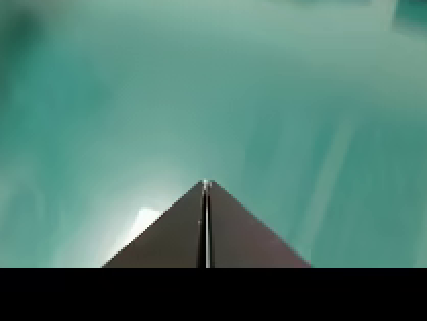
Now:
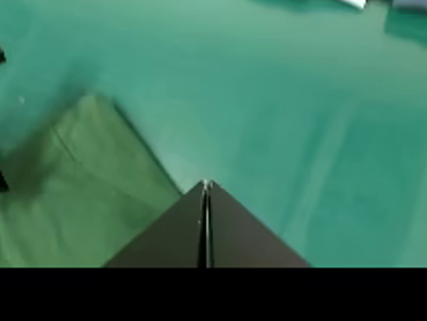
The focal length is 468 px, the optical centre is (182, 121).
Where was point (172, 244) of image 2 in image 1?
on the gripper
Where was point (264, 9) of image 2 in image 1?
out of view
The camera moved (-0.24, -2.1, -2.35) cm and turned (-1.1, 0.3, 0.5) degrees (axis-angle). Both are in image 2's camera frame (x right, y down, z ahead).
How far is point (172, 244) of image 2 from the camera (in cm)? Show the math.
In image 1: it moves with the camera, so can't triangulate
Depth by eye ≈ 11.6 cm
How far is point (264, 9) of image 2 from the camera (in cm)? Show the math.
In image 1: out of view, so can't triangulate
Depth by eye ≈ 62.8 cm
